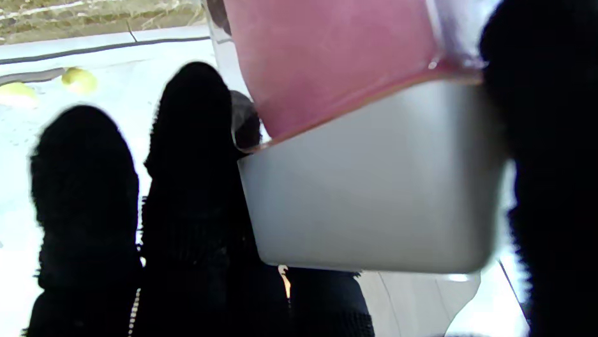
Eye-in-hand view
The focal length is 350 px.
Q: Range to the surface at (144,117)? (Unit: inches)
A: 18.3 inches.
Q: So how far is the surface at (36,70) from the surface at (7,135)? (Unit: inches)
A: 4.2 inches.
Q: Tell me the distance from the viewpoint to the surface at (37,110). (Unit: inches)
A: 15.4 inches.
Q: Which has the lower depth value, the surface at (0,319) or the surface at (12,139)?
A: The surface at (0,319).
